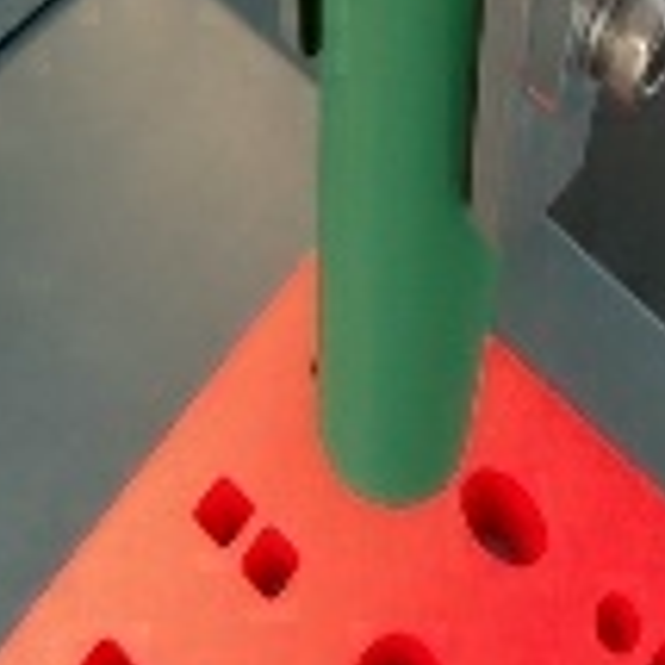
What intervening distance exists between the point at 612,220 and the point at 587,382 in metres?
0.061

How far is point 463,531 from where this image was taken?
387 mm

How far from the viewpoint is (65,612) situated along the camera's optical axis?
14.77 inches

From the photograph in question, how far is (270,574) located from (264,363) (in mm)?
66

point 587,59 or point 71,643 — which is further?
point 71,643

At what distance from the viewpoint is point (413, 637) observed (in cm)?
37.2

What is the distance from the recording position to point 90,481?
17.68 inches

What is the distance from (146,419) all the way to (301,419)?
9.3 centimetres

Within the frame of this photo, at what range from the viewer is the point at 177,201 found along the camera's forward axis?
19.93 inches

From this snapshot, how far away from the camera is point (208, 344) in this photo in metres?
0.475

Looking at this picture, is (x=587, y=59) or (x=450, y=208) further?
(x=450, y=208)

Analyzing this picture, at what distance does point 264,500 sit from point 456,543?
7.8 cm

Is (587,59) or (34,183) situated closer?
(587,59)

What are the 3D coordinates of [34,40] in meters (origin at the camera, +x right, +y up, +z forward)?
(-0.166, 0.123, 0.545)

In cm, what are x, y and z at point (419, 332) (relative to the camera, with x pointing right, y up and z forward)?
(1.4, 0.0, 15.7)

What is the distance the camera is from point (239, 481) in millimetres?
395

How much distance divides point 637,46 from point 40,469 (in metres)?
0.390

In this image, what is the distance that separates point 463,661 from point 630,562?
7.5 cm

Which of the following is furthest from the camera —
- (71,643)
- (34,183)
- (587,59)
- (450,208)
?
(34,183)

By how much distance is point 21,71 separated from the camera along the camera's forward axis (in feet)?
1.761

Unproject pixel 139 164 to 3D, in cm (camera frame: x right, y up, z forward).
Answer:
(-10.1, 6.7, 51.4)

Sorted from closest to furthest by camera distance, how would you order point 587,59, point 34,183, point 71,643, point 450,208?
point 587,59, point 450,208, point 71,643, point 34,183

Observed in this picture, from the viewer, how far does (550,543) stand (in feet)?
1.265
